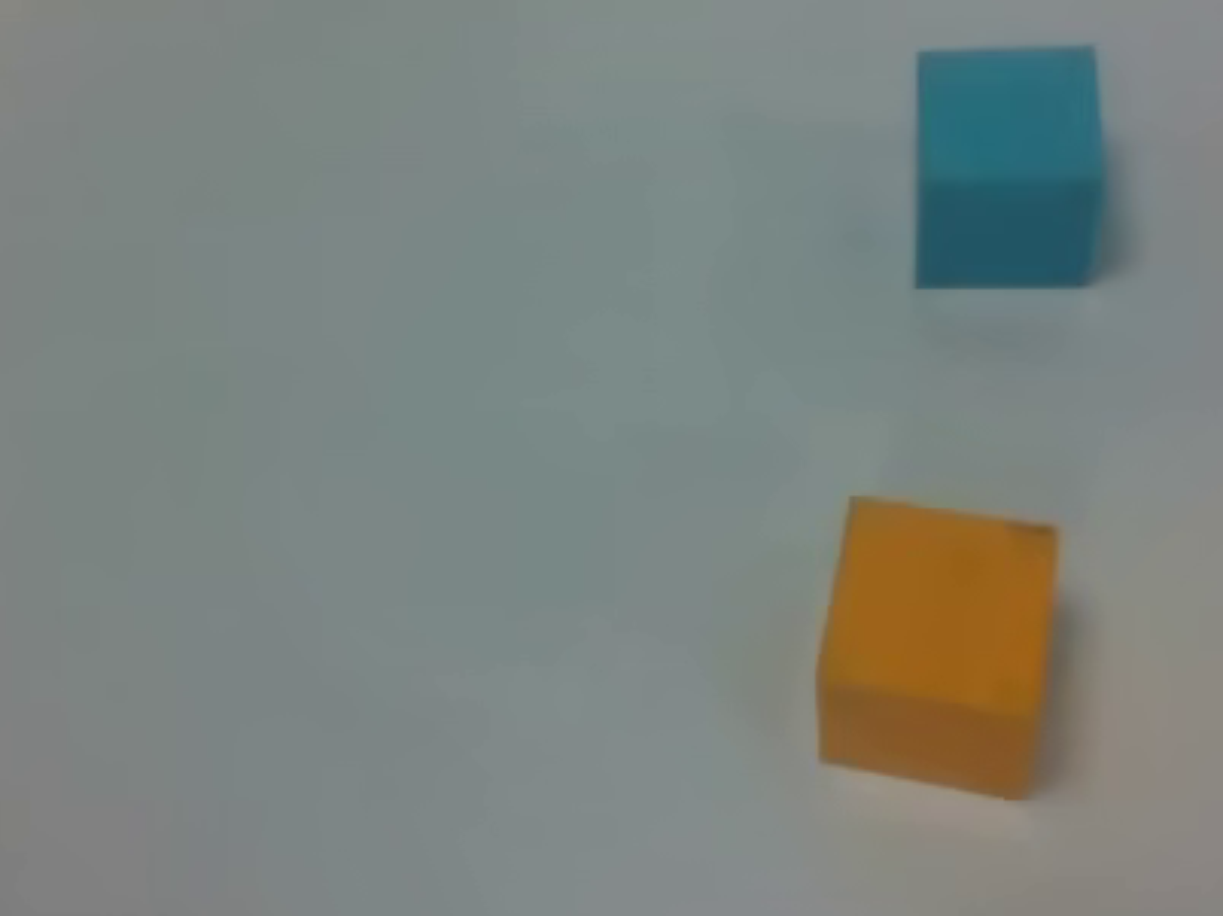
If a printed copy of the photo were rotated by 180 degrees once, where would the blue block near [1005, 165] be, right or left?
Left.

Looking from the bottom of the picture upward, is the orange block near [941, 646] seen later than the blue block near [1005, 165]?
No.

